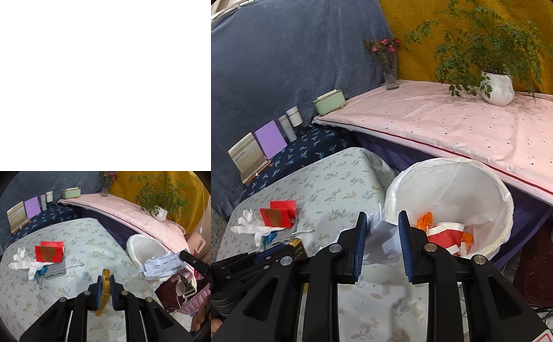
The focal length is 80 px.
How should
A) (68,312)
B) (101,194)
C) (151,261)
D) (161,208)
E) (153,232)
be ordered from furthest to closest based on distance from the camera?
(101,194) → (161,208) → (153,232) → (151,261) → (68,312)

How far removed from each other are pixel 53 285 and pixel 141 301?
0.712 feet

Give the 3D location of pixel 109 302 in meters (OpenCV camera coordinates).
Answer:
(0.008, 0.117, 0.181)

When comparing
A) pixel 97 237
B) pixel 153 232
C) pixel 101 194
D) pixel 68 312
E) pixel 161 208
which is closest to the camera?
pixel 68 312

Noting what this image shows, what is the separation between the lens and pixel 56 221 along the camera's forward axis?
53.2 centimetres

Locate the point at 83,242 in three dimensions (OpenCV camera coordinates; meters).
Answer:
(-0.084, -0.055, 0.298)

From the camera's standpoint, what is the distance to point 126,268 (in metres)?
0.249

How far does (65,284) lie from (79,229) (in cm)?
25.6

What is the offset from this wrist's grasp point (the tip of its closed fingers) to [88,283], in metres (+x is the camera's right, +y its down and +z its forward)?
(-0.045, 0.036, 0.074)

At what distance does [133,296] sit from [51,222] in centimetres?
69.3

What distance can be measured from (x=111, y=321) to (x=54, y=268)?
0.693 ft

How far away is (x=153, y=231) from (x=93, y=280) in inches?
16.27

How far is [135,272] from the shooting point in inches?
9.57

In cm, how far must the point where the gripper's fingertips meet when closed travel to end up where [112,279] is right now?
2.4

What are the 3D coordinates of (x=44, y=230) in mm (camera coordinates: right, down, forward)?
(-316, -133, 318)

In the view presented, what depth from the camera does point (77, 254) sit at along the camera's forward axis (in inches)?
10.17

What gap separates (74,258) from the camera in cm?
24.7

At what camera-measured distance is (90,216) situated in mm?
722

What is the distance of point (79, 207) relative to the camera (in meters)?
0.649

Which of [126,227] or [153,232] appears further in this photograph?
[126,227]

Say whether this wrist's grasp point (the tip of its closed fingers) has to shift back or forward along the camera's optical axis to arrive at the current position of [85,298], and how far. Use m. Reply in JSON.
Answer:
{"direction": "back", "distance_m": 0.062}

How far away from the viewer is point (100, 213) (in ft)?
1.572

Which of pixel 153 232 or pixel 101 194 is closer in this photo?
pixel 153 232

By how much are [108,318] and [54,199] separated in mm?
1108

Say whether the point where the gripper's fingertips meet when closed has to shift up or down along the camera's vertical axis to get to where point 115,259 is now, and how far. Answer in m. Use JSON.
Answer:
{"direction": "up", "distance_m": 0.026}

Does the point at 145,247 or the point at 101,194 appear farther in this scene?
the point at 101,194

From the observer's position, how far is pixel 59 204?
0.685 m
